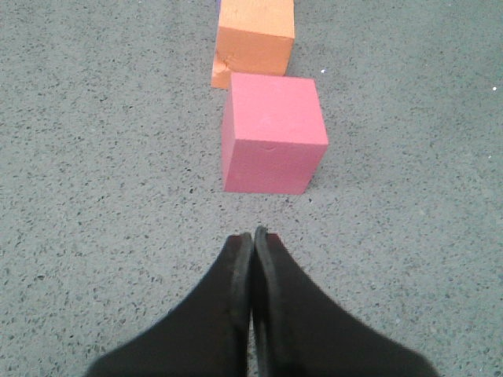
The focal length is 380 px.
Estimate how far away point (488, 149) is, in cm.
34.5
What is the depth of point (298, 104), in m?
0.251
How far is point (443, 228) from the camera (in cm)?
28.8
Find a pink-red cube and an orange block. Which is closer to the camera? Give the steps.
Pink-red cube: at (275, 140), depth ≈ 22.9 cm
Orange block: at (255, 34), depth ≈ 28.4 cm
Depths: 22.9 < 28.4
Answer: pink-red cube
